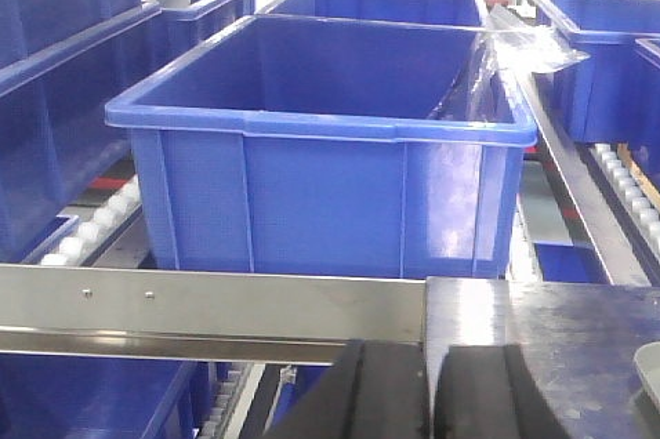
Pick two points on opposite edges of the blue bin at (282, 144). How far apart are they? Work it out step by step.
Real span: about 31.9 cm
Edge pixels: (131, 138), (521, 154)
Apparent span = sqrt((521 - 131)^2 + (154 - 138)^2) = 390 px
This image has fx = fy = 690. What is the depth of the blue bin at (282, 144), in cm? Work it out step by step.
Distance from the camera = focal length * real span / apparent span = 690 * 31.9 / 390 = 56.4 cm
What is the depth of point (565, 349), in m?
0.474
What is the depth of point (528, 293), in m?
0.559
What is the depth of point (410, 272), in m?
0.618
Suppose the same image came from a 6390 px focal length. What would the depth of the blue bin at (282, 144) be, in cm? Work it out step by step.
Distance from the camera = focal length * real span / apparent span = 6390 * 31.9 / 390 = 522.7 cm
